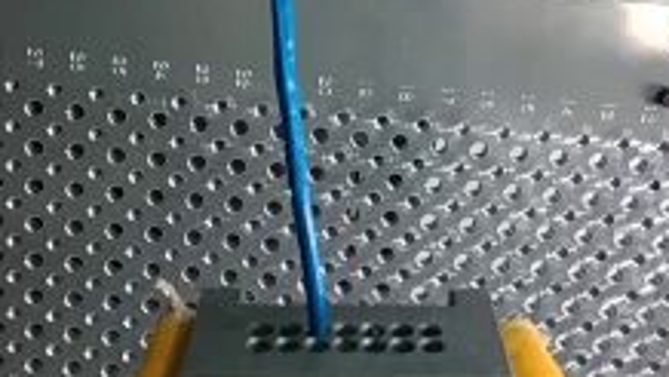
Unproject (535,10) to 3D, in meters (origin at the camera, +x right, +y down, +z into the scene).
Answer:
(0.095, -0.084, 0.440)

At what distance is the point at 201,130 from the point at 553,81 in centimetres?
17.4

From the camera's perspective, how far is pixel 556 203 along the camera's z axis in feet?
1.534

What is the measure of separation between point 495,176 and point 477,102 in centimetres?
4.0

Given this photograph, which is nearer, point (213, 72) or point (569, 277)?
point (213, 72)

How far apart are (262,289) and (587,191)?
6.85 inches

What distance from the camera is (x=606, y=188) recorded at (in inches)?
18.33

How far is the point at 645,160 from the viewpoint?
18.17 inches

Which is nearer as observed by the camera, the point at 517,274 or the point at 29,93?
the point at 29,93

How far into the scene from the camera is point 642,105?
453mm

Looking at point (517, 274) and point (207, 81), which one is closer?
point (207, 81)

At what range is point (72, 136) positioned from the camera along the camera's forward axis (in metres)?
0.456

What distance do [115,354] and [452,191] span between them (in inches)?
7.81

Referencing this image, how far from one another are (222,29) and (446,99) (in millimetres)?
113

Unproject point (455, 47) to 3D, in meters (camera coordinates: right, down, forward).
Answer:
(0.058, -0.068, 0.445)

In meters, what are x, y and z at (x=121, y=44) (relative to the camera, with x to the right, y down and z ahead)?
(-0.102, -0.069, 0.443)

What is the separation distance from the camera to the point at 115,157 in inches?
18.22

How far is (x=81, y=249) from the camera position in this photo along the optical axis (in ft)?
1.553

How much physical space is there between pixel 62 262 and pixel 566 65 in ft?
0.890

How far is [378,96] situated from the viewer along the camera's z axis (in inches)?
17.78

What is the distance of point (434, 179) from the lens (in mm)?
468
